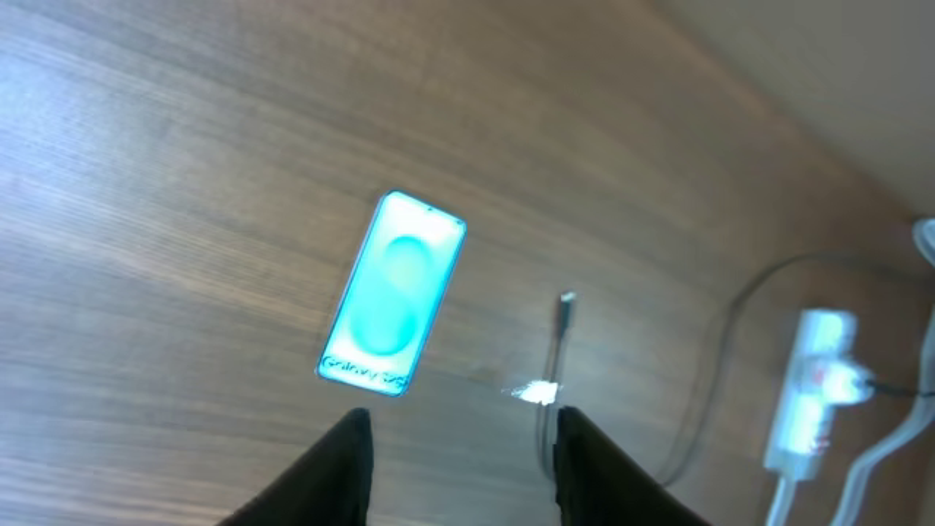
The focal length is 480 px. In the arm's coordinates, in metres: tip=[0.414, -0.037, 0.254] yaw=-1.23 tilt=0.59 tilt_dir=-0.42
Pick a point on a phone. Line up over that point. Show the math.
Phone: at (406, 256)
Going straight down, the gripper lands at: (311, 296)
Gap right in the picture ~ 0.069 m
Gap up in the picture ~ 0.029 m
Picture right, in the arm's axes = (cos(yaw), sin(yaw)) = (cos(-1.23), sin(-1.23)) = (0.334, -0.942)
Picture up, in the arm's axes = (-sin(yaw), cos(yaw)) = (0.942, 0.334)
Move = gap right * picture right + gap up * picture up = 0.069 * (0.334, -0.942) + 0.029 * (0.942, 0.334) = (0.050, -0.055) m
New position = tip + move = (0.414, -0.037) + (0.050, -0.055) = (0.464, -0.092) m
Length of the move = sqrt(0.050**2 + (-0.055)**2) = 0.074 m
Lined up before the move (within 0.02 m)? 0.074 >= 0.02, so no
